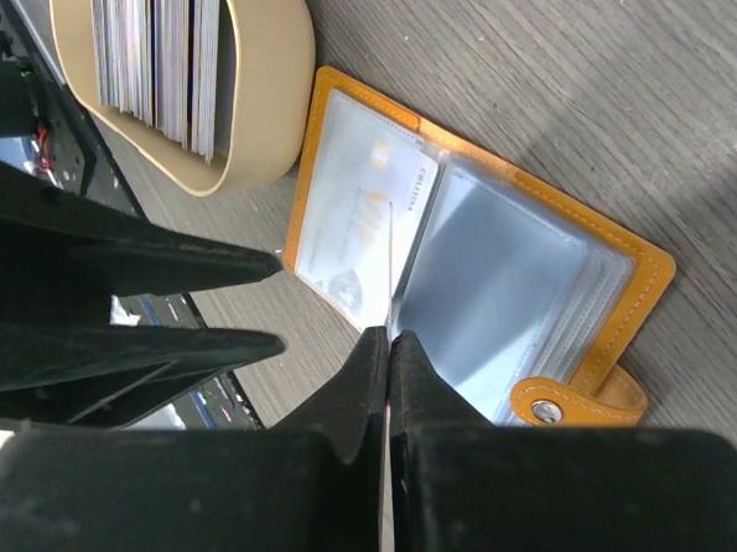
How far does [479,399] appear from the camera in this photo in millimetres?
198

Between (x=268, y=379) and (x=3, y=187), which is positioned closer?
(x=3, y=187)

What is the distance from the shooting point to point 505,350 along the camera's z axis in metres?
0.185

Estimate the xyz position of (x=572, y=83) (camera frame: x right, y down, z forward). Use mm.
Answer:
(61, -58, 157)

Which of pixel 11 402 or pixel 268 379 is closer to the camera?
pixel 11 402

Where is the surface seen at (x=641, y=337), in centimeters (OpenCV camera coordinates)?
(8.5, 1.9, 16.1)

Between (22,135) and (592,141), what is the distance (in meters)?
0.484

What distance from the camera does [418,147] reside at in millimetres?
194

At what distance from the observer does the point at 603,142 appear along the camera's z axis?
0.155m

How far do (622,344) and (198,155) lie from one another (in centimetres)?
21.5

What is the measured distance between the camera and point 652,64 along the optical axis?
14.0 cm

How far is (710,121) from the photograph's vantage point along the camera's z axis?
134 millimetres

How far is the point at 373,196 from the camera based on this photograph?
21.6 cm

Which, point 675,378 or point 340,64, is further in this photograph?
point 340,64

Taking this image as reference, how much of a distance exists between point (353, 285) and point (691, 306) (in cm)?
13.4

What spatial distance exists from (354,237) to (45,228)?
11.1cm

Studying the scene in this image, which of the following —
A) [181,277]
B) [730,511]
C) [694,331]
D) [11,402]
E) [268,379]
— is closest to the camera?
[730,511]

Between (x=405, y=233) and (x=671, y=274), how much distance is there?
3.79 inches

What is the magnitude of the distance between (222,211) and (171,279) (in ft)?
0.402

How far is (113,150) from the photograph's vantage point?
16.28 inches

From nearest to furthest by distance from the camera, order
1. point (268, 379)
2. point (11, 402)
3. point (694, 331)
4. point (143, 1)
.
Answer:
point (694, 331) < point (11, 402) < point (143, 1) < point (268, 379)

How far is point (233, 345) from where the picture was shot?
7.50 inches

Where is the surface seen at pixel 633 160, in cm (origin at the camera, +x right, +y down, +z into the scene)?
(7.7, -3.3, 15.0)
